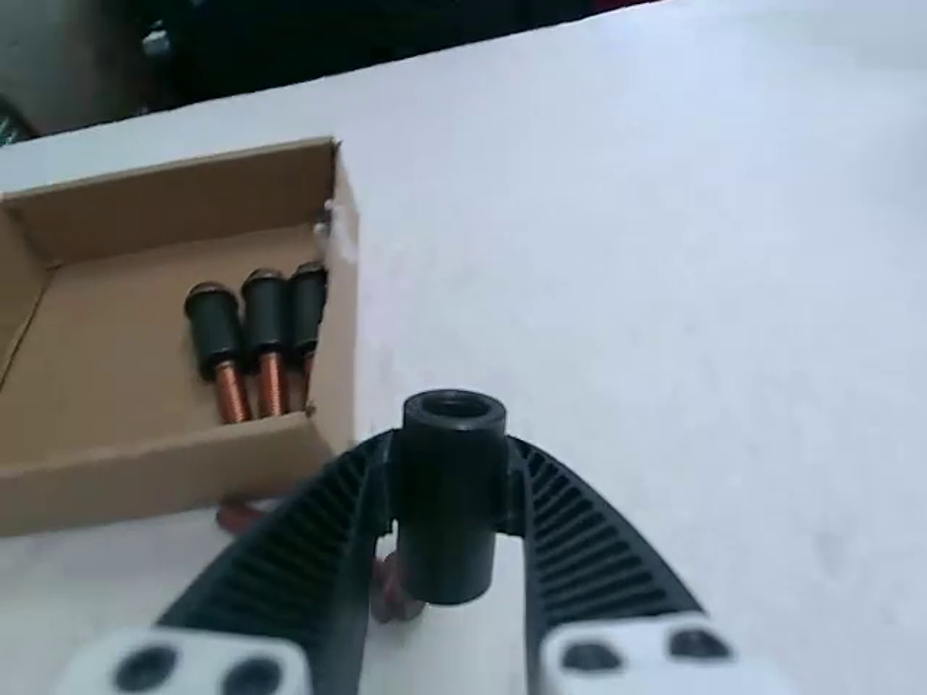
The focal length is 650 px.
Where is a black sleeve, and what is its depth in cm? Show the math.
Pixel: (451, 500)
Opposite edges: (397, 497), (509, 497)
Span in pixels = 509 − 397 = 112 px
True span ≈ 2.1 cm
Distance from the camera = focal length × true span ÷ span in pixels = 650 × 2.1 ÷ 112 = 12.2 cm
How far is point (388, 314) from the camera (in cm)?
25.0
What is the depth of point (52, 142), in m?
0.398
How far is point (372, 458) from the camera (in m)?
0.120
